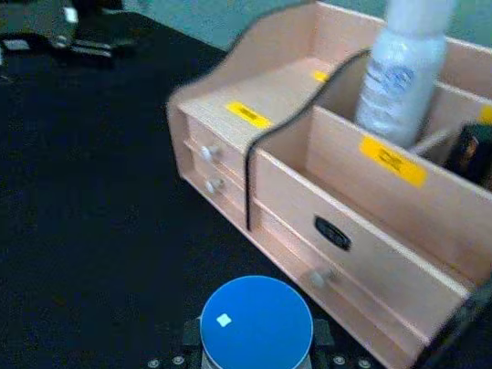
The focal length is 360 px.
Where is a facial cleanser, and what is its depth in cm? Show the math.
Pixel: (402, 74)
Endpoints: (370, 54), (437, 76)
Size in pixels = √((437 - 370)² + (76 - 54)²) = 71 px
Physical size ≈ 4.3 cm
Depth = focal length × physical size / size in pixels = 360 × 4.3 / 71 = 21.8 cm
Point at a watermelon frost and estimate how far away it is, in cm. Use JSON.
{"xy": [256, 330], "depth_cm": 14.7}
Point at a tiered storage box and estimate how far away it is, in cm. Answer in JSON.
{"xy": [388, 210], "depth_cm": 26.0}
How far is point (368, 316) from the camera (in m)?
0.251
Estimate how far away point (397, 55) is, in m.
0.213
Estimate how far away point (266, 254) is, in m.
0.305
